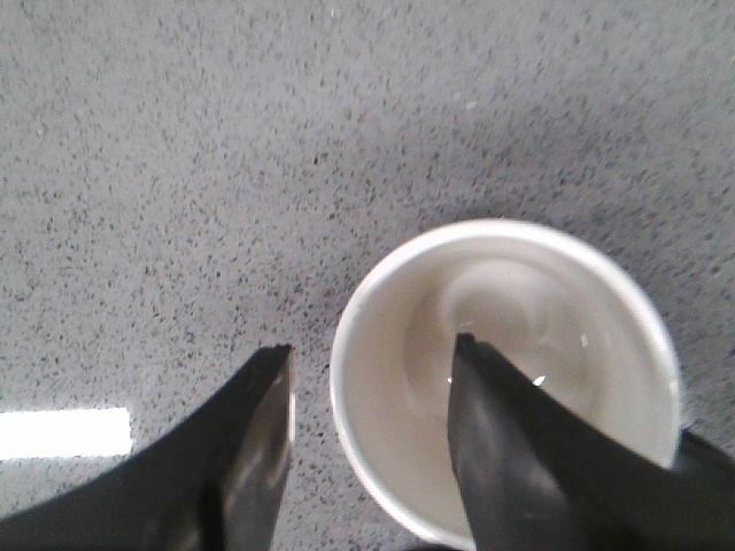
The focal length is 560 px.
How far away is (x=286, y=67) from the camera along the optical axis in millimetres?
277

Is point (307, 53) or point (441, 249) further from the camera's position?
point (307, 53)

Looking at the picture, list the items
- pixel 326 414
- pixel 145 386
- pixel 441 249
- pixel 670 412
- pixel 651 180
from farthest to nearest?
pixel 145 386, pixel 326 414, pixel 651 180, pixel 441 249, pixel 670 412

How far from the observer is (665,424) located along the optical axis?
0.156 metres

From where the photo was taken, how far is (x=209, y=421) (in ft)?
0.276

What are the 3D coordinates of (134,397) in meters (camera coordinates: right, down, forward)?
(-0.115, 0.073, 0.279)

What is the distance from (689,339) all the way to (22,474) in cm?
32.2

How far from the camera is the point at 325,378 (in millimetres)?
260

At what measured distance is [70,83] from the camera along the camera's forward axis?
302 millimetres

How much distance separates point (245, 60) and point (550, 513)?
26.0 cm

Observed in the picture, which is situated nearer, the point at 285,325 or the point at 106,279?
the point at 285,325

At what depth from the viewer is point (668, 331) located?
231 millimetres

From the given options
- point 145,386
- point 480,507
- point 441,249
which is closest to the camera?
point 480,507

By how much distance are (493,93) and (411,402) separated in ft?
0.459

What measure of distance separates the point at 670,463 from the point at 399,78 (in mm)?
189

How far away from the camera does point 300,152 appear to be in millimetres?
271

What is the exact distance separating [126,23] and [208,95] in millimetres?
64

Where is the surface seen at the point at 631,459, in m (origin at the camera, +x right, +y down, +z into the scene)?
(0.034, 0.027, 0.074)

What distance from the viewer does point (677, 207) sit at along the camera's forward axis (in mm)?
234

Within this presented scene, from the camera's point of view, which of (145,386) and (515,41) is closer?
(515,41)

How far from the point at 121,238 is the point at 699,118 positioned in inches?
10.72

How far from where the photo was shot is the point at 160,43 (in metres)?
0.293

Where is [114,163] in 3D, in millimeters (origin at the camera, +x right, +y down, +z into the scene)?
(-131, -45, 292)
